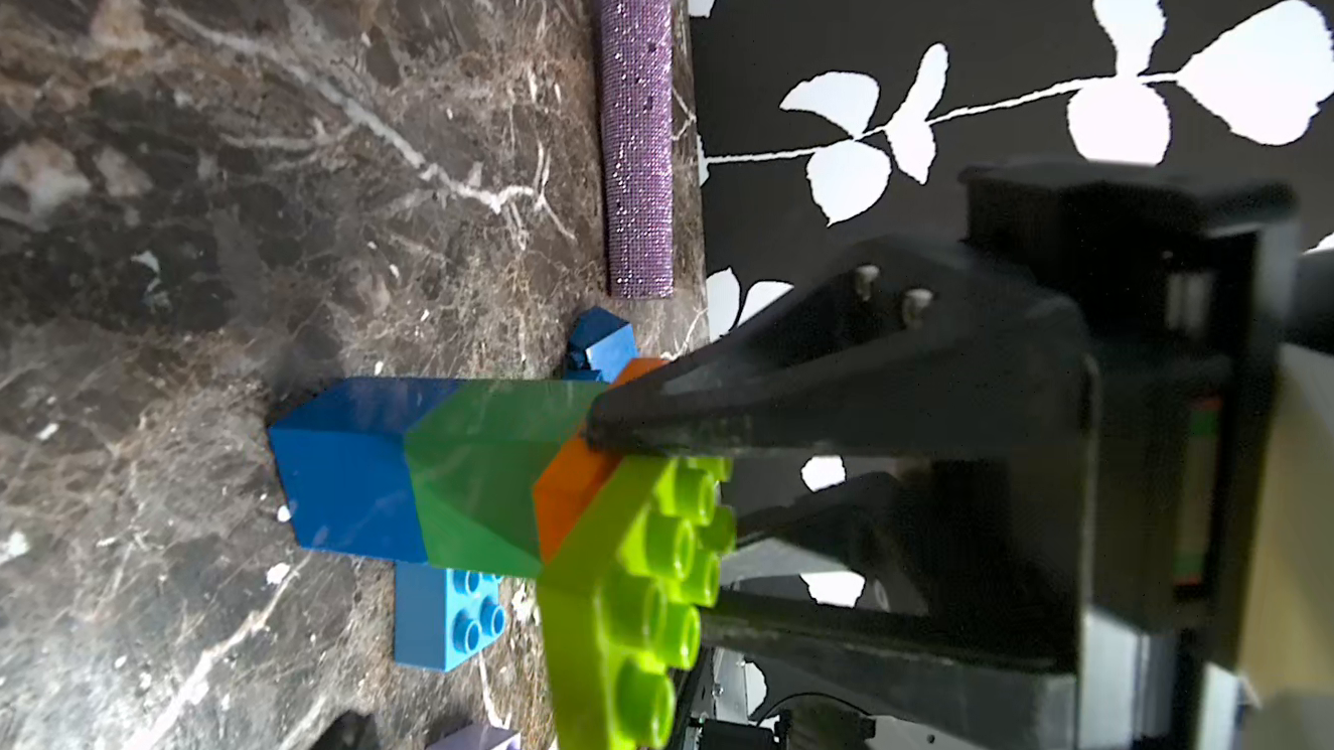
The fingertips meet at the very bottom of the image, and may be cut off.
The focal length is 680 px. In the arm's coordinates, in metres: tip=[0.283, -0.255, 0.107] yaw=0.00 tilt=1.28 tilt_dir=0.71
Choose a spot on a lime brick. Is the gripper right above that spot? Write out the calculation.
Lime brick: pixel (629, 576)
Going straight down, the gripper lands at: (576, 733)
Offset right in the image ≈ 0.002 m
Offset up in the image ≈ 0.020 m
Image right, in the arm's axes = (cos(yaw), sin(yaw)) = (cos(0.00), sin(0.00)) = (1.000, 0.000)
Image up, in the arm's axes = (-sin(yaw), cos(yaw)) = (0.000, 1.000)
Move = offset right · image right + offset up · image up = 0.002 · (1.000, 0.000) + 0.020 · (0.000, 1.000) = (0.002, 0.020) m
Target = tip + move = (0.283, -0.255) + (0.002, 0.020) = (0.285, -0.235) m
Distance to move = √(0.002² + 0.020²) = 0.02010 m
Lined up (within 0.02 m)? 0.02010 ≥ 0.02, so no
